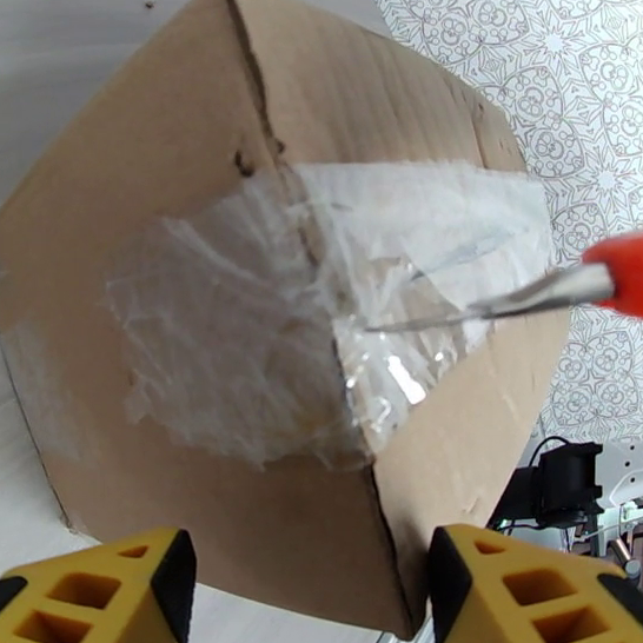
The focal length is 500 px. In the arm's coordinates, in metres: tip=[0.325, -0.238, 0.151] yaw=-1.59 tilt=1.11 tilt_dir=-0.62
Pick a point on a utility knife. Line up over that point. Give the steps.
Utility knife: at (630, 279)
Going straight down, the gripper lands at: (311, 555)
Error right in the picture ≈ -0.008 m, ignoring height (the point only appears right of the landing spot because of the viewpoint)
Error up in the picture ≈ 0.039 m
Picture right, in the arm's axes = (cos(yaw), sin(yaw)) = (cos(-1.59), sin(-1.59)) = (-0.019, -1.000)
Picture up, in the arm's axes = (-sin(yaw), cos(yaw)) = (1.000, -0.019)
Move = error right × picture right + error up × picture up = -0.008 × (-0.019, -1.000) + 0.039 × (1.000, -0.019) = (0.039, 0.007) m
Goal = tip + move = (0.325, -0.238) + (0.039, 0.007) = (0.364, -0.231) m
Length of the move = √(0.039² + 0.007²) = 0.040 m
Lined up already (within 0.02 m)? 0.040 ≥ 0.02, so no
